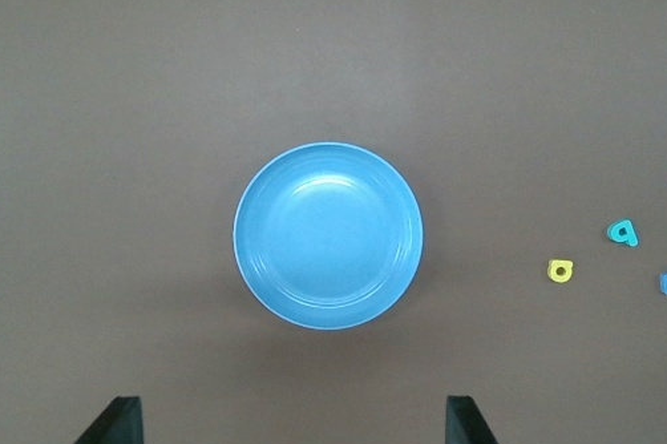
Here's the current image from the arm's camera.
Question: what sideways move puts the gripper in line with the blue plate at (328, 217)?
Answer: Right by 0.010 meters.

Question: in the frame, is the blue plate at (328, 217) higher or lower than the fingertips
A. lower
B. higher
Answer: B. higher

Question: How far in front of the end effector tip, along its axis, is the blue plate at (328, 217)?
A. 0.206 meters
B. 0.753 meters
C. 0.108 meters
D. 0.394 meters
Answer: D. 0.394 meters

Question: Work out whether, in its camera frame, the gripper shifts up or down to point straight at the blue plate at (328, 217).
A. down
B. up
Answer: B. up

